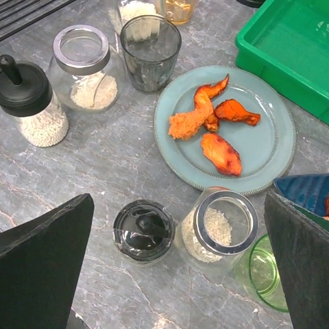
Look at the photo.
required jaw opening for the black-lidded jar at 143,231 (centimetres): 6
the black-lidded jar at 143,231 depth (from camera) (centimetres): 29
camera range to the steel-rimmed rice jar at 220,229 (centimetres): 31
